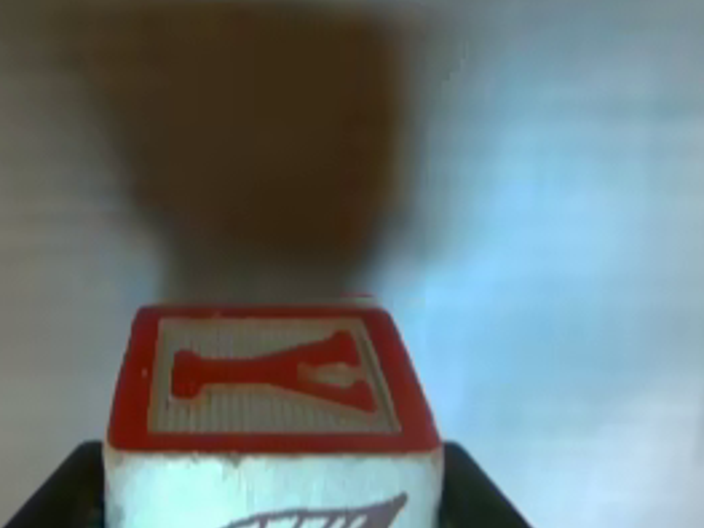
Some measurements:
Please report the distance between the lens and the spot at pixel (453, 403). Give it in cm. About 12.9 cm.
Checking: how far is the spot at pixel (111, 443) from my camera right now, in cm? It's about 7.5 cm away.
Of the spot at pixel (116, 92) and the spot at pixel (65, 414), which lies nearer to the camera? Closer: the spot at pixel (116, 92)
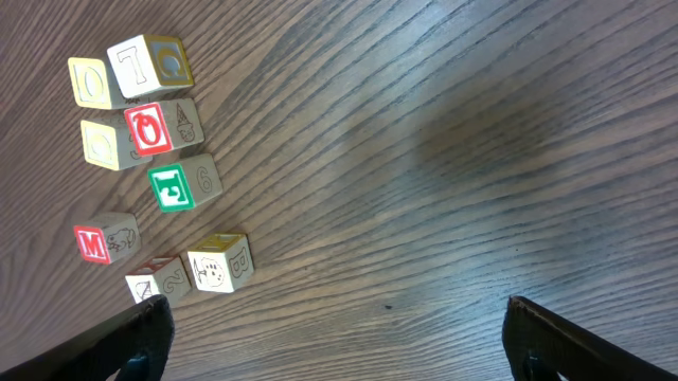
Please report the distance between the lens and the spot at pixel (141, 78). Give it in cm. About 19.8 cm.
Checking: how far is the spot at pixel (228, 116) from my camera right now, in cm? It's about 22.2 cm away.
